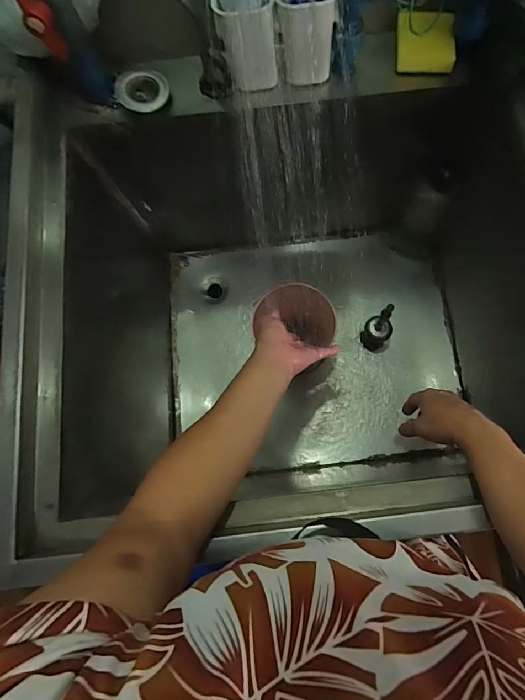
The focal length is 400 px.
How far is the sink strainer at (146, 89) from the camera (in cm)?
54.1
